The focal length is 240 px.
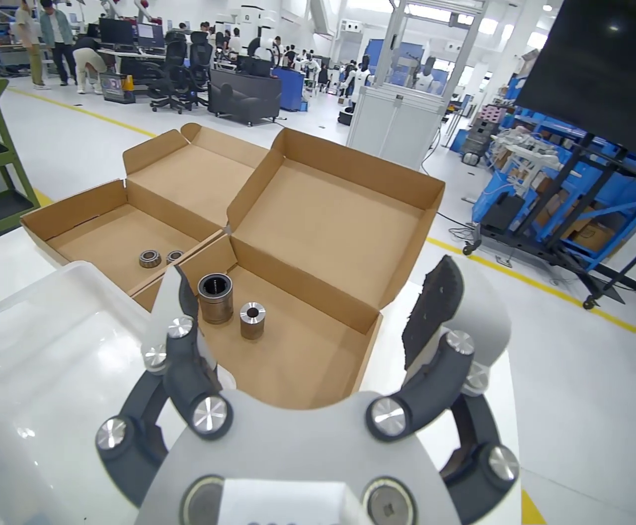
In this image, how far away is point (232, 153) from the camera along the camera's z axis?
24.79 inches

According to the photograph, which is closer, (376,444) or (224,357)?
(376,444)

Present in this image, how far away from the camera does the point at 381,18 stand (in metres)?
4.839

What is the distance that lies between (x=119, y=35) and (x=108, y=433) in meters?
5.144

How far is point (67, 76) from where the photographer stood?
3.253 m

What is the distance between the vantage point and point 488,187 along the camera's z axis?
234.1 cm

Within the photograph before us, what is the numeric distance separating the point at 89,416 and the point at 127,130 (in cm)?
323.4

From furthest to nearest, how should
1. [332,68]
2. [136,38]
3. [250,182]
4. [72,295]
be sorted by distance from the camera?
[332,68]
[136,38]
[250,182]
[72,295]

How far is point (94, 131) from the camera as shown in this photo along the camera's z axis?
2311 mm

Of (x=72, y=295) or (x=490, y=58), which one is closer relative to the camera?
(x=72, y=295)

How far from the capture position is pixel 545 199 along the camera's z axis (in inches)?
74.43

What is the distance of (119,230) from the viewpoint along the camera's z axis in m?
0.501

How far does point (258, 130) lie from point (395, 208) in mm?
3495

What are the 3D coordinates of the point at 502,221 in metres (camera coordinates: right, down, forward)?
(1.731, -0.293, 2.075)

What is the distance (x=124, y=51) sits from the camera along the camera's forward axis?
3.072m

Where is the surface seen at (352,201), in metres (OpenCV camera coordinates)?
(0.077, -0.102, 0.460)

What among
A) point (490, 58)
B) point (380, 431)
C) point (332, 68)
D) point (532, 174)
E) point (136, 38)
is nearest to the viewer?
point (380, 431)

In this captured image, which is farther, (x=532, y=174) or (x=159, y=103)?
(x=159, y=103)

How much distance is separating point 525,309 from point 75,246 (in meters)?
2.329

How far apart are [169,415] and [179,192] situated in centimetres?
43.0

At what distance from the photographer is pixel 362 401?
0.202 ft

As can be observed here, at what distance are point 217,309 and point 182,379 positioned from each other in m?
0.319

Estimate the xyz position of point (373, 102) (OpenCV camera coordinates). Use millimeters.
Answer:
(684, -1675, 2578)
